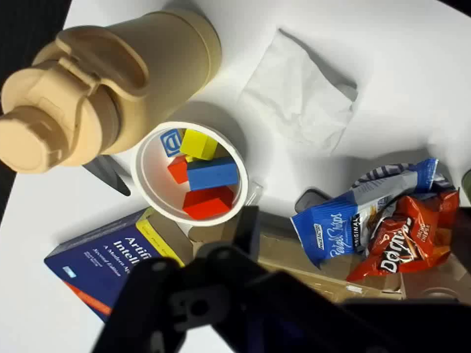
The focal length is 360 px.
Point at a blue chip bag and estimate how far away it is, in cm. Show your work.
Pixel: (332, 224)
Endpoints: (303, 247), (435, 171)
Size in pixels = √((435 − 303)² + (247 − 171)²) = 152 px
True size ≈ 18.0 cm
Depth = focal length × true size ÷ size in pixels = 360 × 18.0 ÷ 152 = 42.6 cm
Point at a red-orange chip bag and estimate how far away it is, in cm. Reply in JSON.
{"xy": [408, 246], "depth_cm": 42.1}
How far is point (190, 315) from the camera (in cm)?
11.3
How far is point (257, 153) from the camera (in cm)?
49.4
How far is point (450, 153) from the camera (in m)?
0.457
